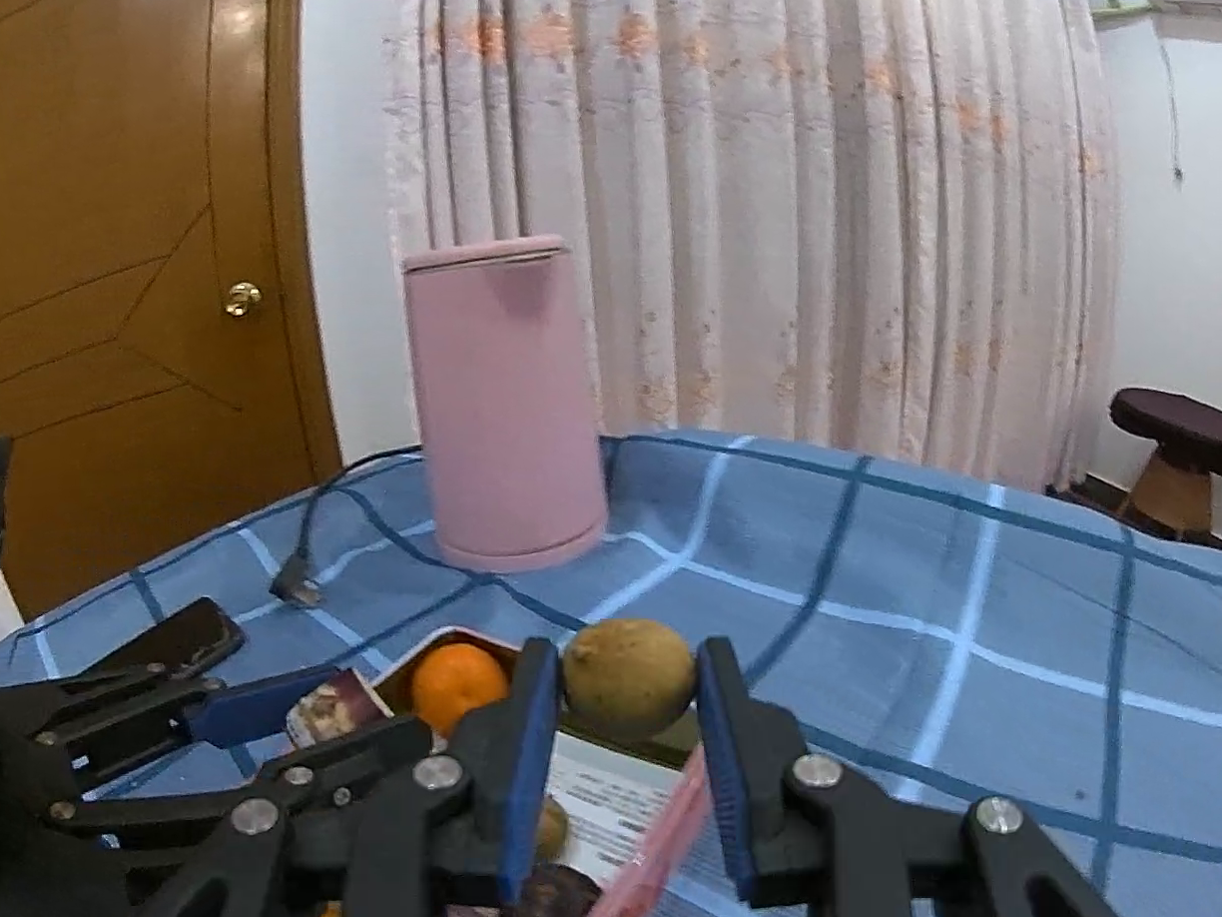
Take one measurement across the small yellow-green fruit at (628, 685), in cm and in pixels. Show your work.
Actual size ≈ 2.4 cm
Edges: (628, 618), (628, 740)
Size in the image = 740 − 618 = 122 px
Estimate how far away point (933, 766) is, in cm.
24.0
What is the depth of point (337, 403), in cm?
103.7
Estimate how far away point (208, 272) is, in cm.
83.6
